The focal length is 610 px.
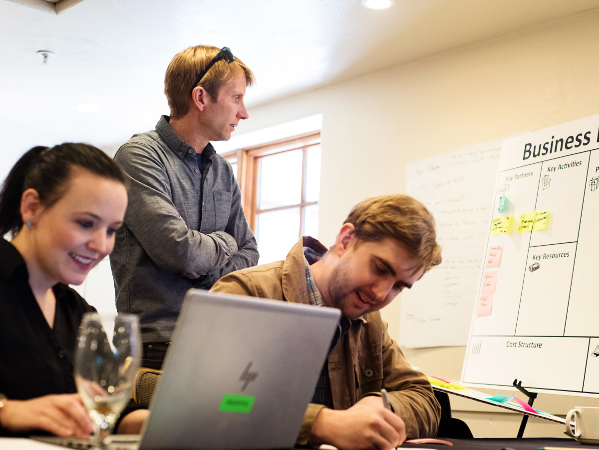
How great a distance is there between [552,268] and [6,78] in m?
3.75

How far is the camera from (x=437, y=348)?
11.5ft

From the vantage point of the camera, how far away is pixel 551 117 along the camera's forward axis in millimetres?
3182

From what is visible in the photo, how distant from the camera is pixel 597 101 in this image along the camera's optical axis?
3.02 meters

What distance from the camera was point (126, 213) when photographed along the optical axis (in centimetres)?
174

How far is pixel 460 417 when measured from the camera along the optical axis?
3.36 metres

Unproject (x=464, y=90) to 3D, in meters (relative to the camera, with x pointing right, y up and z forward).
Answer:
(0.98, 0.79, 3.59)

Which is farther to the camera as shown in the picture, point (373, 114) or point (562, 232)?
point (373, 114)

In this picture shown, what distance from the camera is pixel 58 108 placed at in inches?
189

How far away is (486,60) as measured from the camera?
138 inches

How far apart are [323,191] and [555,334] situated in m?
2.12

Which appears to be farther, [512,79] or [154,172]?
[512,79]

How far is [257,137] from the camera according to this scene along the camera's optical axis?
487 cm

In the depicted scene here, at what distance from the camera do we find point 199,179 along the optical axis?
6.35 feet

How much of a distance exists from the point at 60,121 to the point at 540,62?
380 centimetres

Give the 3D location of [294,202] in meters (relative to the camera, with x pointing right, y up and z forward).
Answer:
(-0.04, 0.18, 4.69)

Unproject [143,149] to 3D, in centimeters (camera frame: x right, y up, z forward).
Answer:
(-46, 22, 181)

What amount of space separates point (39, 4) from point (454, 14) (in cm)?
222

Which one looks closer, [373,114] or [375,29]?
[375,29]

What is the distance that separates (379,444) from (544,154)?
2121mm

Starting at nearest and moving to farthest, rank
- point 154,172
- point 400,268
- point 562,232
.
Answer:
1. point 400,268
2. point 154,172
3. point 562,232

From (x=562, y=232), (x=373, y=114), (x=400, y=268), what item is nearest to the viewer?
(x=400, y=268)

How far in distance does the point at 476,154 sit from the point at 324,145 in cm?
119
